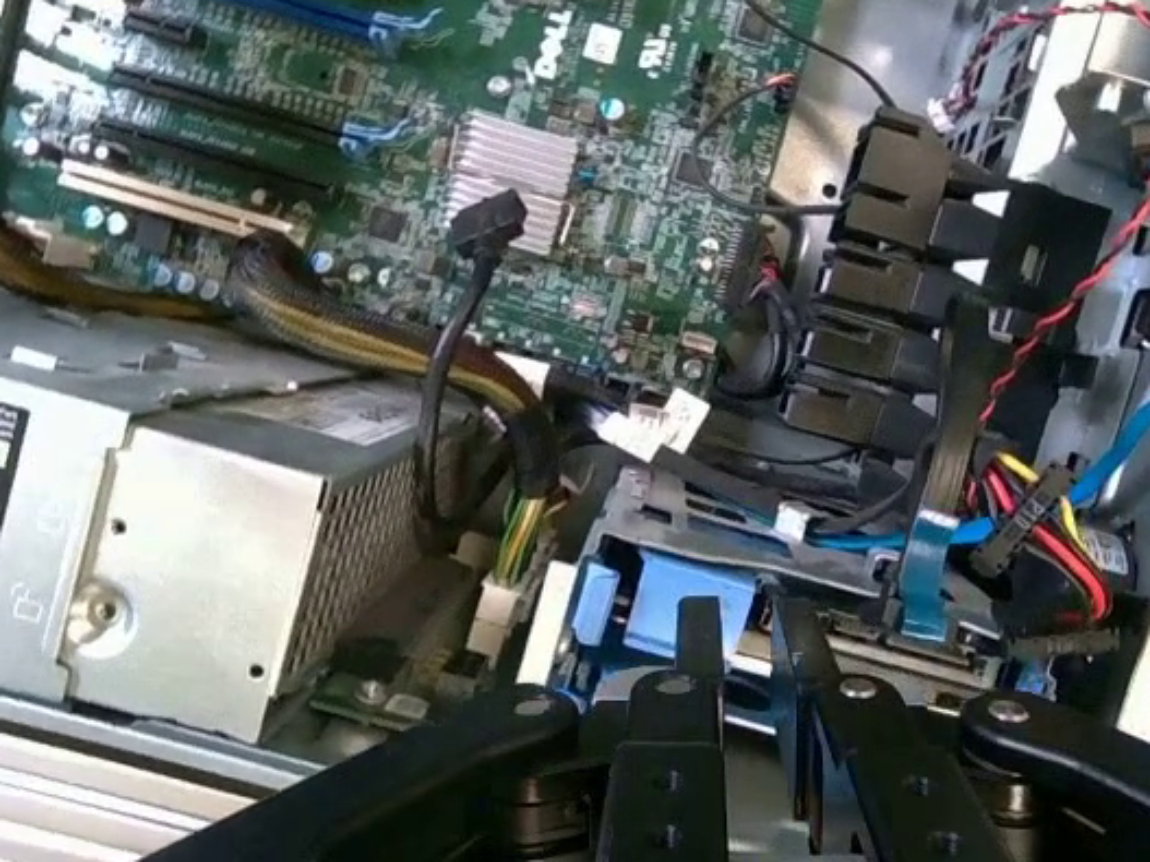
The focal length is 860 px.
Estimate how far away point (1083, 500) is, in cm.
24.0
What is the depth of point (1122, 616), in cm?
20.0
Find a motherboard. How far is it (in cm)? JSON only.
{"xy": [330, 49], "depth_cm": 32.4}
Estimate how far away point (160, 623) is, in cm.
18.7
